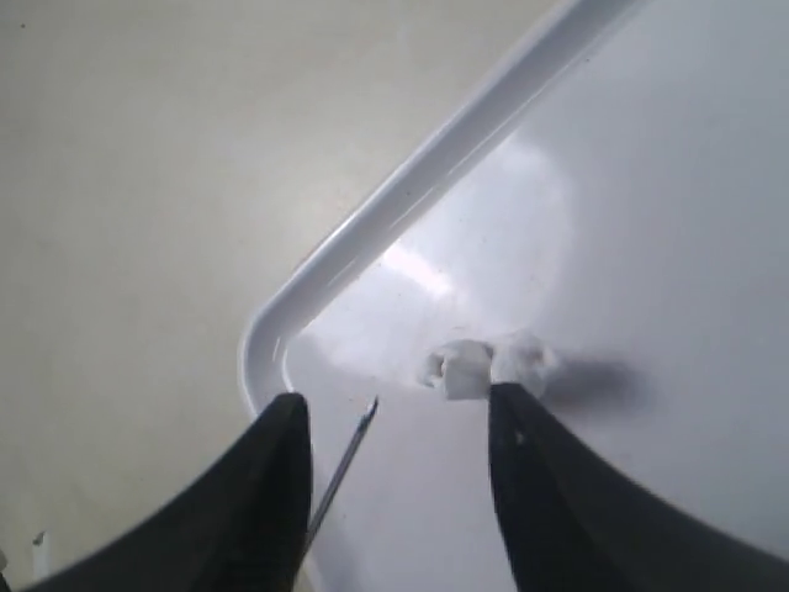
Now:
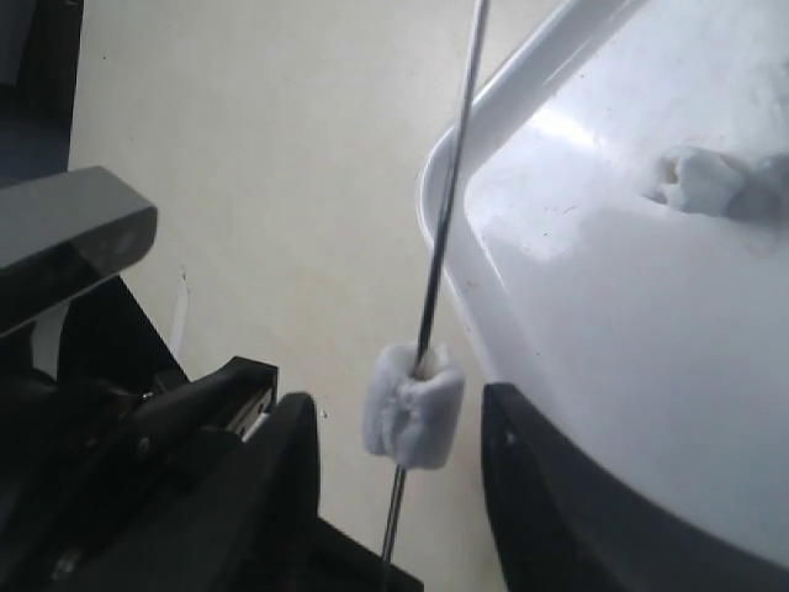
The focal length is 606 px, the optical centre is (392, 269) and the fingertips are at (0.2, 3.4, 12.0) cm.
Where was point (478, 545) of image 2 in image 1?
out of view
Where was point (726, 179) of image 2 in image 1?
[480, 373]
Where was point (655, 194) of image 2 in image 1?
[427, 383]
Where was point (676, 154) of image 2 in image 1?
[443, 353]
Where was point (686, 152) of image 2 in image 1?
[450, 353]
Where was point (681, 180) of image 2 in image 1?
[444, 376]
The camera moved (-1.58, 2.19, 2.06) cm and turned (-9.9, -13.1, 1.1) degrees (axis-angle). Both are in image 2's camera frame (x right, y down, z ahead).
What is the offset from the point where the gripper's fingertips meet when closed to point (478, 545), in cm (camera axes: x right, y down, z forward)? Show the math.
Same point in image 1: out of view, so can't triangulate
Depth ≈ 24.7 cm
Right of the camera = (x - centre x) · depth / focal length = (478 - 392) · 24.7 / 606 = 3.5 cm
Down from the camera = (y - centre y) · depth / focal length = (545 - 269) · 24.7 / 606 = 11.2 cm
Offset = (right, down, depth) - fingertips = (3.5, 11.2, 24.7) - (0.2, 3.4, 12.0) = (3.3, 7.8, 12.7) cm
Would closing now pinch that exact spot? no
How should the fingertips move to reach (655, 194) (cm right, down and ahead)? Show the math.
Same point in image 1: (427, 383)
Lens distortion: small
Without the rotation = (427, 383) rotated by (9.9, 13.1, -1.1) degrees = (570, 277)
Parallax in x = 570 - 655 = -85 px
Pixels from centre = 570 - 392 = 178 px
Depth = (focal length · move right - pixels from centre · move ahead) / parallax = (606 · (-1.58) - 178 · 2.06) / (-85) = (-957.48 - 366.68) / (-85) = -1324.16 / (-85) = 15.6 cm
Right of the camera = (x - centre x) · depth / focal length = (655 - 392) · 15.6 / 606 = 6.8 cm
Down from the camera = (y - centre y) · depth / focal length = (194 - 269) · 15.6 / 606 = -1.9 cm
Offset = (right, down, depth) - fingertips = (6.8, -1.9, 15.6) - (0.2, 3.4, 12.0) = (6.6, -5.3, 3.6) cm
Would closing now pinch that exact spot? no
